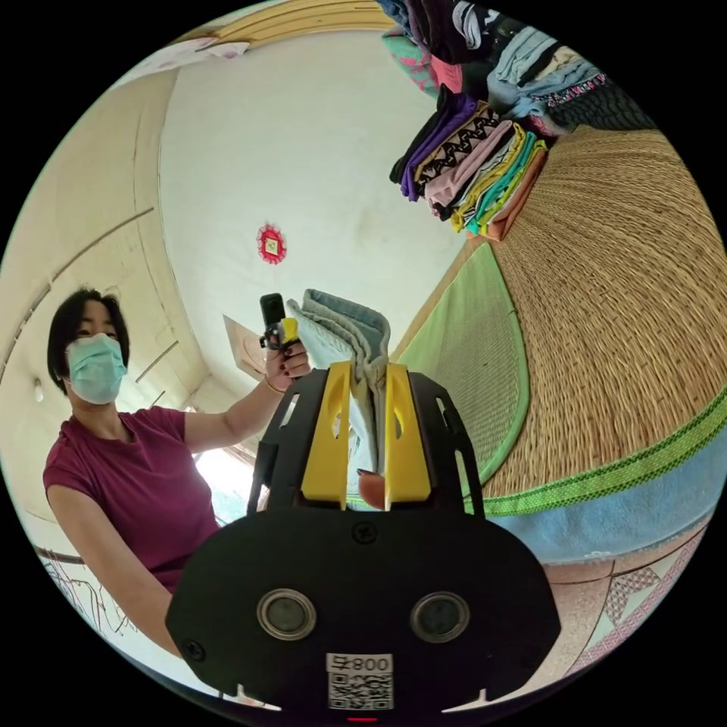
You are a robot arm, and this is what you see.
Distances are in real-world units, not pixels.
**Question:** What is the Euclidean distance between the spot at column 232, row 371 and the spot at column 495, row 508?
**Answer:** Approx. 15.3 ft.

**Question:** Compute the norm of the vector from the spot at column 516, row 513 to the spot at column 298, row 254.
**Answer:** Approx. 6.0 ft.

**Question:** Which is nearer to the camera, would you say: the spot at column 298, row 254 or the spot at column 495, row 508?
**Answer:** The spot at column 495, row 508.

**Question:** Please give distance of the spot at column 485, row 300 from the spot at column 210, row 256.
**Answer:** Approx. 9.0 ft.

